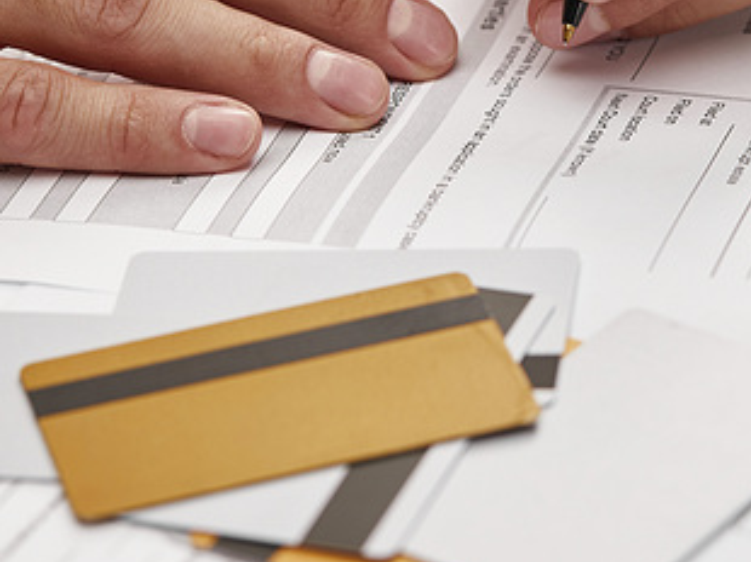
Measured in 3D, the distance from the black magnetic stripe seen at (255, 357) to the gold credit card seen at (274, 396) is 1.0cm.
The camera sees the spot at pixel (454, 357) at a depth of 46.5cm.
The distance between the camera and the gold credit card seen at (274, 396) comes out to 46.0cm.
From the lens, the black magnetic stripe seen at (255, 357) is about 46.7cm away.
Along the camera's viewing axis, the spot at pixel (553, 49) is 54.2cm out.
